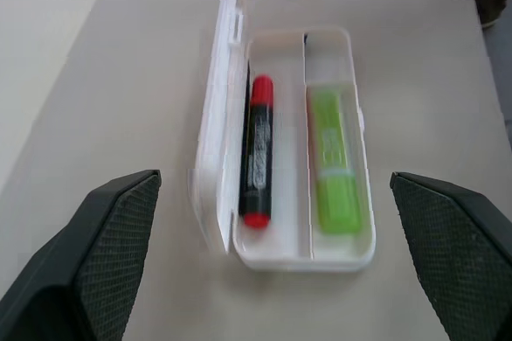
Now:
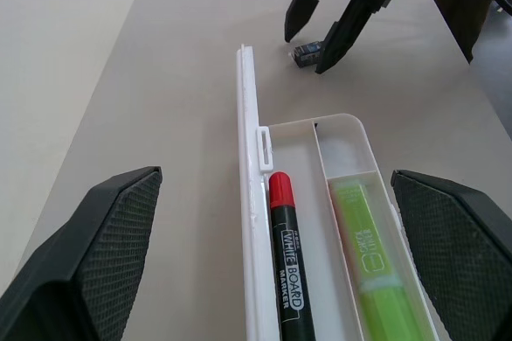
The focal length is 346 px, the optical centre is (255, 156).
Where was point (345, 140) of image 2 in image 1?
[331, 52]
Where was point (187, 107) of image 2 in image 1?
[188, 12]
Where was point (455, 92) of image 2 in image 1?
[448, 16]
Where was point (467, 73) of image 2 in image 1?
out of view
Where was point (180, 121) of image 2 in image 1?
[181, 24]
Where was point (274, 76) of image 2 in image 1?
out of view
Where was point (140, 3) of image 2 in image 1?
out of view
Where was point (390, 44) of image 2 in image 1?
out of view
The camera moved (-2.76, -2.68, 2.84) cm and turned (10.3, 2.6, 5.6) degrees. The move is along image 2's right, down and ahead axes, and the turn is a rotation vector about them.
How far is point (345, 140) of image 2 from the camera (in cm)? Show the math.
Match in image 1: (331, 52)
Lens distortion: small
Without the rotation = (331, 52) rotated by (-10.3, -2.6, -5.6) degrees = (305, 112)
Shift in x = 305 - 345 = -40 px
Pixels from centre = 305 - 255 = 50 px
Depth = (focal length * move right - pixels from centre * move ahead) / shift = (346 * (-2.76) - 50 * 2.84) / (-40) = (-954.96 - 142) / (-40) = -1096.96 / (-40) = 27.4 cm
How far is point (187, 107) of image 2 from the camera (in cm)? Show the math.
Match in image 1: (188, 12)
Lens distortion: small
Without the rotation = (188, 12) rotated by (-10.3, -2.6, -5.6) degrees = (165, 87)
Shift in x = 165 - 187 = -22 px
Pixels from centre = 165 - 255 = -90 px
Depth = (focal length * move right - pixels from centre * move ahead) / shift = (346 * (-2.76) - (-90) * 2.84) / (-22) = (-954.96 - (-255.6)) / (-22) = -699.36 / (-22) = 31.8 cm
